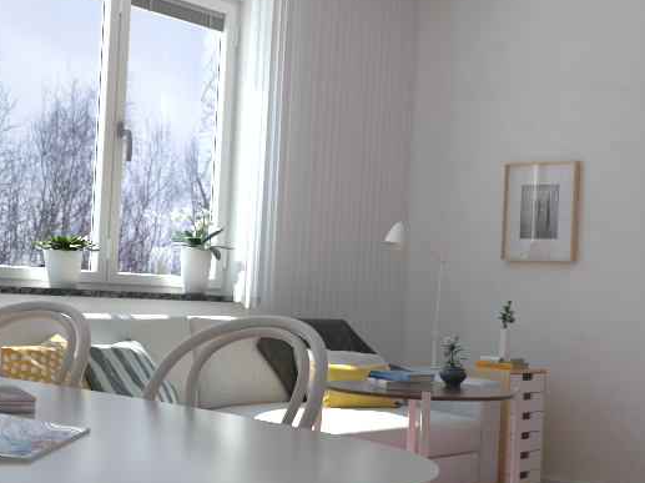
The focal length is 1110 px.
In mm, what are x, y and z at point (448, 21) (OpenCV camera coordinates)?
(723, -1256, 6357)

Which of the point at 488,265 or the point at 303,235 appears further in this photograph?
the point at 488,265

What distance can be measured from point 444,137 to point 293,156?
3.59ft

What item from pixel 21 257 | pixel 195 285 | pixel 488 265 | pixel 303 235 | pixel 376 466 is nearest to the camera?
pixel 376 466

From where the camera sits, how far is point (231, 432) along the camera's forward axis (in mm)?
1457

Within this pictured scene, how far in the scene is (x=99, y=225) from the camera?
5.09 meters

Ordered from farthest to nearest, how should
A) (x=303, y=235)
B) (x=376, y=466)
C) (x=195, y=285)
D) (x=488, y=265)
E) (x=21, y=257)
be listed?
1. (x=488, y=265)
2. (x=303, y=235)
3. (x=195, y=285)
4. (x=21, y=257)
5. (x=376, y=466)

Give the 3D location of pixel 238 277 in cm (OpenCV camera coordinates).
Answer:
(-40, 18, 536)

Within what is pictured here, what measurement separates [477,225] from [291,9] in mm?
1567

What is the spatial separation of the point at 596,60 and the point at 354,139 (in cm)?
133

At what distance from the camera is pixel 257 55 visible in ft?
17.8

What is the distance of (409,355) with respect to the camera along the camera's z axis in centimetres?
637

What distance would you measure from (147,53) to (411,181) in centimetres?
183

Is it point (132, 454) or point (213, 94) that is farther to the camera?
point (213, 94)

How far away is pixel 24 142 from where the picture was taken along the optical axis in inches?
191

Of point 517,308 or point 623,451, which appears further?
point 517,308

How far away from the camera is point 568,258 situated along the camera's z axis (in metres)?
5.68

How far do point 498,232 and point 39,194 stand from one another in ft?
8.12

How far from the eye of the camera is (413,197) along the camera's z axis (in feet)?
21.1

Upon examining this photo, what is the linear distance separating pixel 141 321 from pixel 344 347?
1.24 meters

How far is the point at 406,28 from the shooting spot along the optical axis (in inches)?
247

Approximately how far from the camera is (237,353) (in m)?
4.89

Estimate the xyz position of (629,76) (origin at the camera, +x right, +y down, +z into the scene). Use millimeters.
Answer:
(1554, -833, 5571)
